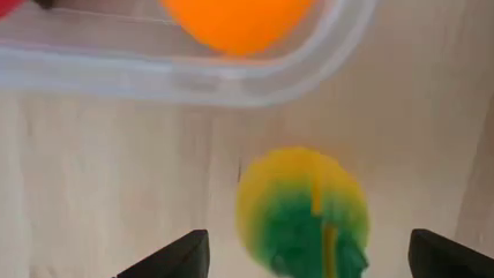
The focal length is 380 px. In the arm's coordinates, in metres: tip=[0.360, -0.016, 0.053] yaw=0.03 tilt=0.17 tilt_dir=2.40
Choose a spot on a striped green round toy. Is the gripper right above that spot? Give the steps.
Striped green round toy: at (327, 239)
Going straight down, the gripper lands at: (315, 244)
Gap right in the image: about 0.004 m
Gap up in the image: about 0.004 m
Image right, in the arm's axes = (cos(yaw), sin(yaw)) = (cos(0.03), sin(0.03)) = (1.000, 0.030)
Image up, in the arm's axes = (-sin(yaw), cos(yaw)) = (-0.030, 1.000)
Move = gap right * image right + gap up * image up = 0.004 * (1.000, 0.030) + 0.004 * (-0.030, 1.000) = (0.004, 0.004) m
New position = tip + move = (0.360, -0.016) + (0.004, 0.004) = (0.364, -0.012) m
Distance to move = sqrt(0.004^2 + 0.004^2) = 0.006 m
Lined up (within 0.02 m)? 0.006 < 0.02, so yes
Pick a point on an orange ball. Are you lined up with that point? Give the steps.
Orange ball: at (238, 8)
Going straight down, the gripper lands at: (315, 244)
Gap right in the image: about -0.023 m
Gap up in the image: about 0.066 m
Image right, in the arm's axes = (cos(yaw), sin(yaw)) = (cos(0.03), sin(0.03)) = (1.000, 0.030)
Image up, in the arm's axes = (-sin(yaw), cos(yaw)) = (-0.030, 1.000)
Move = gap right * image right + gap up * image up = -0.023 * (1.000, 0.030) + 0.066 * (-0.030, 1.000) = (-0.025, 0.065) m
New position = tip + move = (0.360, -0.016) + (-0.025, 0.065) = (0.335, 0.049) m
Distance to move = sqrt((-0.025)^2 + 0.065^2) = 0.070 m
Lined up (within 0.02 m)? 0.070 >= 0.02, so no
